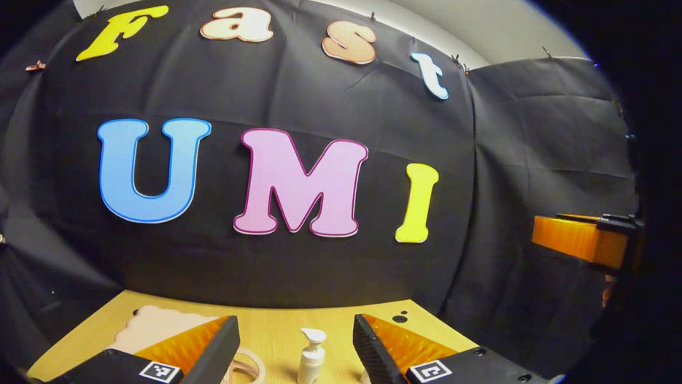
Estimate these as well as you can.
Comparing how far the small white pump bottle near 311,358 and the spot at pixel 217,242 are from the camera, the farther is the spot at pixel 217,242.
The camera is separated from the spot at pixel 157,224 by forty-eight centimetres.
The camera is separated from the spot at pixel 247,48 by fifty-four centimetres.
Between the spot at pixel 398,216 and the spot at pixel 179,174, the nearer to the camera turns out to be the spot at pixel 179,174.
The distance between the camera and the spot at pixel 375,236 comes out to seventy-one centimetres.
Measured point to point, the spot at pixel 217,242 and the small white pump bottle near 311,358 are forty-one centimetres apart.
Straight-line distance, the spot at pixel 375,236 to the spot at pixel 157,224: sixty-four centimetres.
